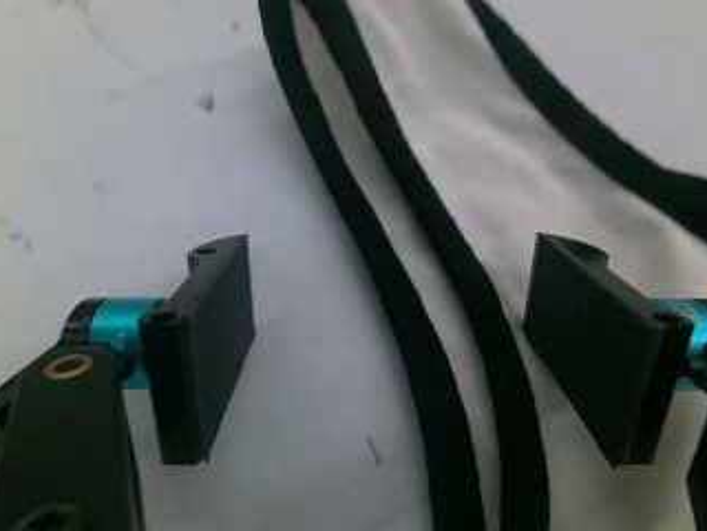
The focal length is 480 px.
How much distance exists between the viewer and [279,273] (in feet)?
0.368

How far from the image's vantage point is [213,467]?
0.094 metres

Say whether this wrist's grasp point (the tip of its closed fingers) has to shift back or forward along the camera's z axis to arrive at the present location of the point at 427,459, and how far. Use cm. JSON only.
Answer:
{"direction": "back", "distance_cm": 1.8}

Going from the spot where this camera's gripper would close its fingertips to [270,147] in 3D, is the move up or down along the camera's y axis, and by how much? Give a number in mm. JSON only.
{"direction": "up", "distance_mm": 34}

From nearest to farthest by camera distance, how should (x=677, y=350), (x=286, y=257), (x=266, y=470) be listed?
1. (x=677, y=350)
2. (x=266, y=470)
3. (x=286, y=257)

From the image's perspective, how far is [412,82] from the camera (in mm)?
139

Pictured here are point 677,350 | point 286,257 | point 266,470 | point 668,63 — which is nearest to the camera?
point 677,350

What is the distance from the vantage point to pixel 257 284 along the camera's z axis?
0.111 m

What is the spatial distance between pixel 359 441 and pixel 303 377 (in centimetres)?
1.7

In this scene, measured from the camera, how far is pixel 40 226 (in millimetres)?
117

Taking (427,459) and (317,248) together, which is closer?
(427,459)

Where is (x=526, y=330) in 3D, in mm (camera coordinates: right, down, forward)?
(39, 15, 107)

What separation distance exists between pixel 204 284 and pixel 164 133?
73 mm

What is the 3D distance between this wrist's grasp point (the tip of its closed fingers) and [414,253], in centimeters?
0.8

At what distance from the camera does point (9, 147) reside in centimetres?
12.7

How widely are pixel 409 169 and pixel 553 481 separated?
78mm

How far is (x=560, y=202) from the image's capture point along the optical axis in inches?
4.79

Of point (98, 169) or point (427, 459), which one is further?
point (98, 169)

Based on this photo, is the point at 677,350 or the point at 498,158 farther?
the point at 498,158

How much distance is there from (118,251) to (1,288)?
0.027 m

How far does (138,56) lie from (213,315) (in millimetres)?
108

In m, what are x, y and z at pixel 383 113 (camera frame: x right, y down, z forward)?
(0.008, -0.042, 0.134)

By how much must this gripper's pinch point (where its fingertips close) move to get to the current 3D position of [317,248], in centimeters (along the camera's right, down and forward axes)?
(-1.8, -0.6, 0.3)

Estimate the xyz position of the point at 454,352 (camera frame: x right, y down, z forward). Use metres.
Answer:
(0.022, 0.019, 0.104)

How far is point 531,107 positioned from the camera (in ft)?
0.445

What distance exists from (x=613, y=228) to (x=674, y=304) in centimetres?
4.7

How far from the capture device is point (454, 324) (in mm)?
107
